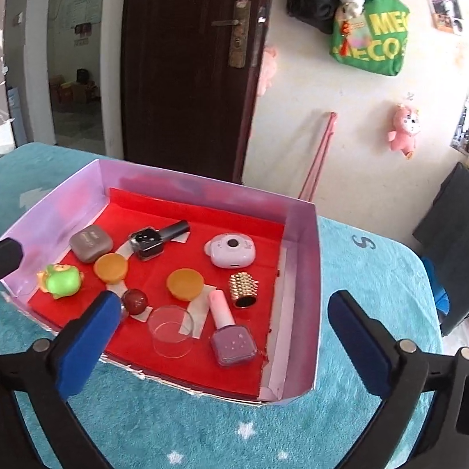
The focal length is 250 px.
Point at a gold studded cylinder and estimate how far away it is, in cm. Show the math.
Location: (242, 284)
Edges: (242, 272), (246, 307)
Apparent size = sqrt((246 - 242)**2 + (307 - 272)**2) = 35 px
Real size ~ 3.6 cm
Distance from the camera = focal length * real size / apparent size = 250 * 3.6 / 35 = 25.7 cm
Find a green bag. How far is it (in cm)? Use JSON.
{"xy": [374, 44], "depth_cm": 64.7}
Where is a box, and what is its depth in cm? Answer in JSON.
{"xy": [80, 199], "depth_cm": 31.1}
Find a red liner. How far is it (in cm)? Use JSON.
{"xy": [130, 212], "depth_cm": 33.9}
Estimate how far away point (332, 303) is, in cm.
10.0
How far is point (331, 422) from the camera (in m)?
0.153
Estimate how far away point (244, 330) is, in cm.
20.6
